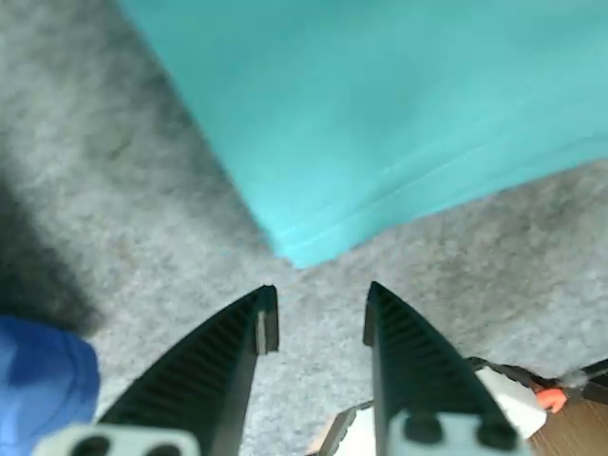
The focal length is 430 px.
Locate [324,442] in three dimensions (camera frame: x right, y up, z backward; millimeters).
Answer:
(11, -105, -214)

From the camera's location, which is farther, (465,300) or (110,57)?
(465,300)

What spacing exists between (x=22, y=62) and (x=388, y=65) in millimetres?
77

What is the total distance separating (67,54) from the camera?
85 mm

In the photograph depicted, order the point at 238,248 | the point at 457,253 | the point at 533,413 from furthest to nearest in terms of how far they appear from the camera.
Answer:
the point at 533,413 → the point at 457,253 → the point at 238,248

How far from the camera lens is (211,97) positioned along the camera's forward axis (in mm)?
94

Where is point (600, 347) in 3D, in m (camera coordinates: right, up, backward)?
(0.149, -0.058, -0.213)

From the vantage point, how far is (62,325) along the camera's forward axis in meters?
0.13

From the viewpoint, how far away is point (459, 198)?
5.04 inches

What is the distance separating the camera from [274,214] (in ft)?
0.39

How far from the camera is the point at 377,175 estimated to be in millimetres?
118

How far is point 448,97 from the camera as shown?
0.354 feet

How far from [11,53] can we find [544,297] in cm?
19.0

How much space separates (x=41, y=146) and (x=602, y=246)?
184mm

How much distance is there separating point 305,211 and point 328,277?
0.03 m

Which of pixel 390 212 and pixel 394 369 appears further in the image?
pixel 390 212

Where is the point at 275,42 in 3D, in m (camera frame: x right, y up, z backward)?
(-0.006, 0.040, -0.091)

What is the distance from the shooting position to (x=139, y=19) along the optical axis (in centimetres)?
8.2

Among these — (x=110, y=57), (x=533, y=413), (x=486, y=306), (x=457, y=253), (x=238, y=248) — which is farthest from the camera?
(x=533, y=413)

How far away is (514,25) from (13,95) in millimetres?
111

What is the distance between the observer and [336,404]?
0.620 ft

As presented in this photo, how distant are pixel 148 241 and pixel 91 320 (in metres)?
0.04

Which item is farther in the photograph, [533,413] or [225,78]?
[533,413]
